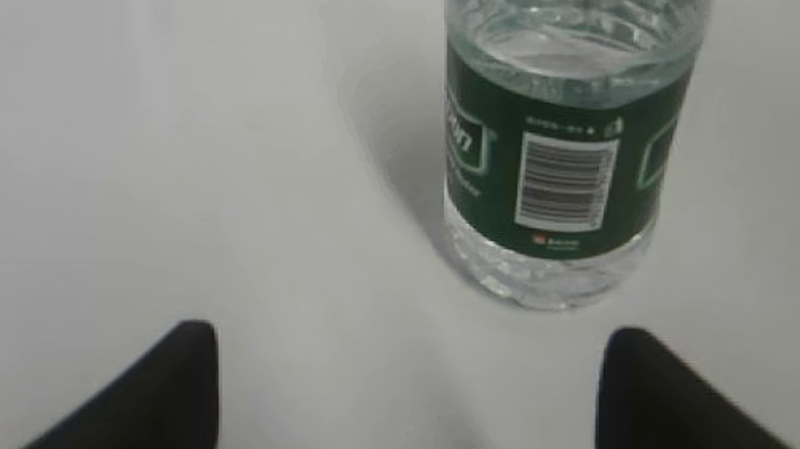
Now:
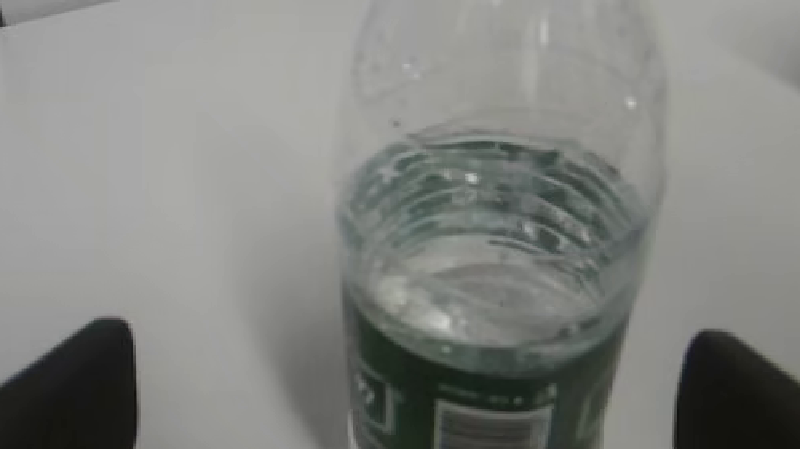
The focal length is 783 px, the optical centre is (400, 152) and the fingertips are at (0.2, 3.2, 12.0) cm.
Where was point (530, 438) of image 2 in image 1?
[599, 171]
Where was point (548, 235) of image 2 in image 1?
[624, 28]
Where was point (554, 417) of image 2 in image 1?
[619, 154]
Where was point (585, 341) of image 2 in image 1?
[650, 79]
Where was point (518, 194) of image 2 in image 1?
out of view
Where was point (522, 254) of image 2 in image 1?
[599, 45]
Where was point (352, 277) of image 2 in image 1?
[457, 31]
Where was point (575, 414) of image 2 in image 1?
[637, 159]
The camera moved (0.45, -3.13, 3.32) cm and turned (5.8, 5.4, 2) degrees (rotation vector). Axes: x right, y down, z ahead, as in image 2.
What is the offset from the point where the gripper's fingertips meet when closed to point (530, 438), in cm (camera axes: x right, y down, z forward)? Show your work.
Same point in image 1: (599, 171)
Lens distortion: small
With the camera's turn undone = (599, 171) rotated by (-5.8, -5.4, -2) degrees = (525, 244)
Disparity in y = 244 − 438 = -194 px
Pixels from centre = 244 − 152 = 92 px
Depth = (focal length × move down − pixels from centre × move ahead) / disparity = (783 × (-3.13) − 92 × 3.32) / (-194) = (-2450.79 − 305.44) / (-194) = -2756.23 / (-194) = 14.2 cm
Right of the camera = (x − centre x) × depth / focal length = (530 − 400) × 14.2 / 783 = 2.4 cm
Down from the camera = (y − centre y) × depth / focal length = (438 − 152) × 14.2 / 783 = 5.2 cm
From the fingertips = (right, down, depth) − fingertips = (2.4, 5.2, 14.2) − (0.2, 3.2, 12.0) = (2.2, 2.0, 2.2) cm
Between the fingers? no
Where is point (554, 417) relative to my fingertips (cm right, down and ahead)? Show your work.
Same point in image 1: (619, 154)
Lens distortion: small
With the camera's turn undone = (619, 154) rotated by (-5.8, -5.4, -2) degrees = (543, 226)
Disparity in y = 226 − 417 = -191 px
Pixels from centre = 226 − 152 = 74 px
Depth = (focal length × move down − pixels from centre × move ahead) / disparity = (783 × (-3.13) − 74 × 3.32) / (-191) = (-2450.79 − 245.68) / (-191) = -2696.47 / (-191) = 14.1 cm
Right of the camera = (x − centre x) × depth / focal length = (554 − 400) × 14.1 / 783 = 2.8 cm
Down from the camera = (y − centre y) × depth / focal length = (417 − 152) × 14.1 / 783 = 4.8 cm
From the fingertips = (right, down, depth) − fingertips = (2.8, 4.8, 14.1) − (0.2, 3.2, 12.0) = (2.6, 1.6, 2.1) cm
Between the fingers? no
